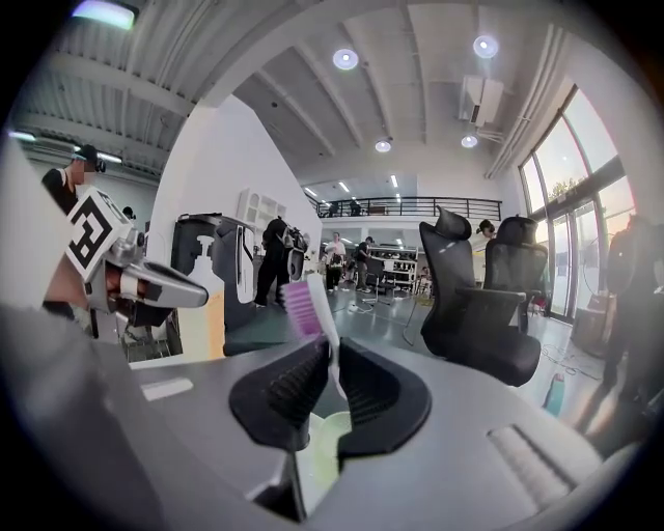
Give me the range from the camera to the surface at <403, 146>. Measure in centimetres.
464.9 cm

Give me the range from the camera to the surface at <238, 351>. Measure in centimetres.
13.6 cm

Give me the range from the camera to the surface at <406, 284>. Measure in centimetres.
502.4 cm

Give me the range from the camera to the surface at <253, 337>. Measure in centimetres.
124.2 cm

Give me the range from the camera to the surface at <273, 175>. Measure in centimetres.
282.7 cm

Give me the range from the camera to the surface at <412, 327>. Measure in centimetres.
190.5 cm

